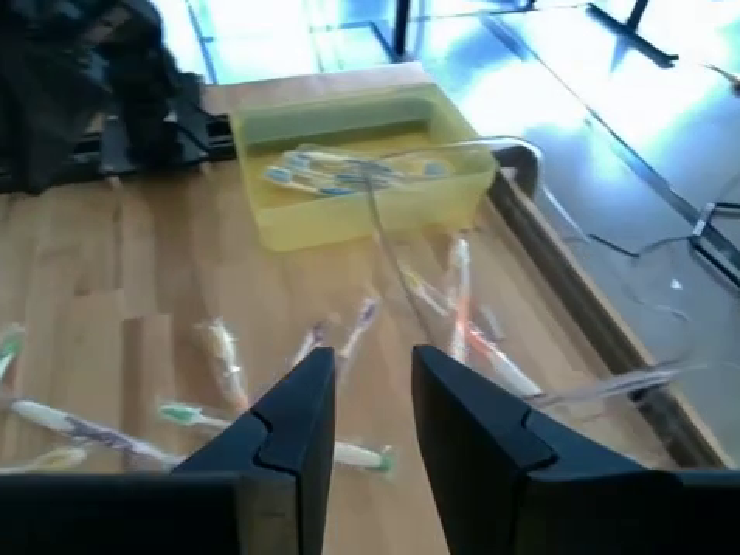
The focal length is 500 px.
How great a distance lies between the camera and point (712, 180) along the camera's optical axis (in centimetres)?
205.3

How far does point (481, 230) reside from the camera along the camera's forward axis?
1.790 feet

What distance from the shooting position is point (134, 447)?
0.362 metres

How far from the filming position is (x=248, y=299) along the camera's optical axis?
46.4 centimetres

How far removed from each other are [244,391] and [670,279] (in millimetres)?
1677

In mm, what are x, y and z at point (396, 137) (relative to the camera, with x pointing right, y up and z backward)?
(33, 179, -643)

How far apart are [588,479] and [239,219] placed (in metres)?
0.520

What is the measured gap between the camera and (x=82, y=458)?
355mm

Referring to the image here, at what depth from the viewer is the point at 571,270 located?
491mm

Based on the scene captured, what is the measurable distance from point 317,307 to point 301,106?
0.273m

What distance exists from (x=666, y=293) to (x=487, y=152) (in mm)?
1388

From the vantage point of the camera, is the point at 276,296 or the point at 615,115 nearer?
the point at 276,296

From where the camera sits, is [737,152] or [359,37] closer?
[737,152]

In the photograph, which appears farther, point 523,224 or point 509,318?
point 523,224

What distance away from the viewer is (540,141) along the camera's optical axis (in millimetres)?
2186

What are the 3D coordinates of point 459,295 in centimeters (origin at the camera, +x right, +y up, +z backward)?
(8.4, -1.7, -48.1)

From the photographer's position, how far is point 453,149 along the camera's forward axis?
58.9cm

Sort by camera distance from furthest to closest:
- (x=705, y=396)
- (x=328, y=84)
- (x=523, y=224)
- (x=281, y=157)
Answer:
1. (x=705, y=396)
2. (x=328, y=84)
3. (x=281, y=157)
4. (x=523, y=224)

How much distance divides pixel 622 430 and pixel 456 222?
25.3 centimetres

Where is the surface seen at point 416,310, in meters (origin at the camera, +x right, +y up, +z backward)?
(0.042, -0.031, -0.469)

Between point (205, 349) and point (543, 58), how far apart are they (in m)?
2.806

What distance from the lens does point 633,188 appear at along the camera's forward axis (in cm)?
200.0

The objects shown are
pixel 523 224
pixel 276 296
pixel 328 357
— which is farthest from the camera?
pixel 523 224
